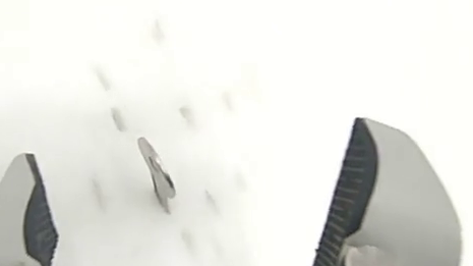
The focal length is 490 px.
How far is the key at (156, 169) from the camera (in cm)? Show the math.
Physical span ~ 2.3 cm
Edge pixels: (145, 139), (170, 206)
Span in pixels = sqrt((170 - 145)**2 + (206 - 139)**2) = 72 px
Distance = focal length * physical span / span in pixels = 490 * 2.3 / 72 = 15.7 cm
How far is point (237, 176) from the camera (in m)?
0.17
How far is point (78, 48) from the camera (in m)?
0.15
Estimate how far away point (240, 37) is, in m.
0.17
